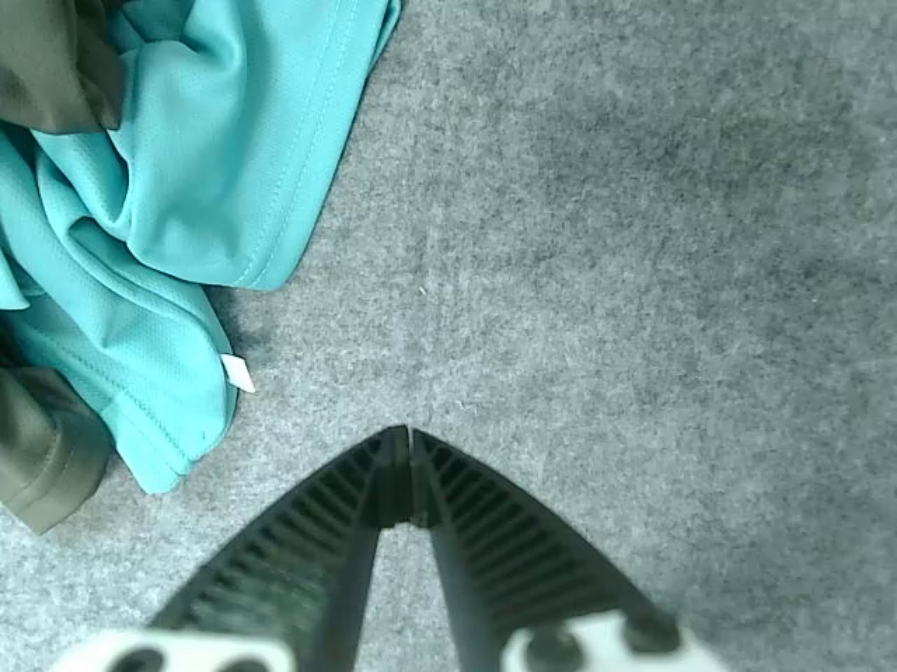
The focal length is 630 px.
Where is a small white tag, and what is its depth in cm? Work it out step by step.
Position in the image: (240, 373)
Opposite edges: (232, 356), (244, 391)
Size in the image = √((244 − 232)² + (391 − 356)²) = 37 px
True size ≈ 1.4 cm
Depth = focal length × true size / size in the image = 630 × 1.4 / 37 = 23.8 cm
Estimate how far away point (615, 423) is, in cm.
23.2
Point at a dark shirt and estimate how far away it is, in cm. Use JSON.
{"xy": [42, 63], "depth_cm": 15.6}
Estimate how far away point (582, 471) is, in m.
0.236
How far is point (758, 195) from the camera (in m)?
0.212
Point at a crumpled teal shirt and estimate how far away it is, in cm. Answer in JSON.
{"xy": [212, 156], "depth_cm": 19.6}
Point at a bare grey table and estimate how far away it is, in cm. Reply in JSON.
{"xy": [645, 280], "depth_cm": 22.0}
